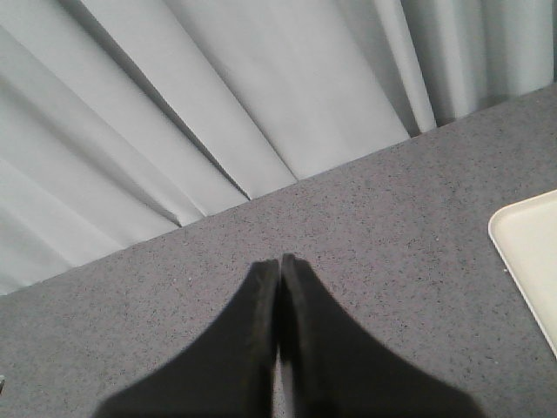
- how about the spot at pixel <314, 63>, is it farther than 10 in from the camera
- Yes
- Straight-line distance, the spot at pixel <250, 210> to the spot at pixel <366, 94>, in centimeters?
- Approx. 26.6 cm
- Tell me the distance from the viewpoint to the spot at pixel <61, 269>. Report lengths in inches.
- Approx. 32.5 in
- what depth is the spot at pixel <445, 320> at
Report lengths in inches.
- Approx. 18.5 in
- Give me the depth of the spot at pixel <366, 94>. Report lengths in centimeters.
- Approx. 60.4 cm
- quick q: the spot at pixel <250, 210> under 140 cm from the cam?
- Yes
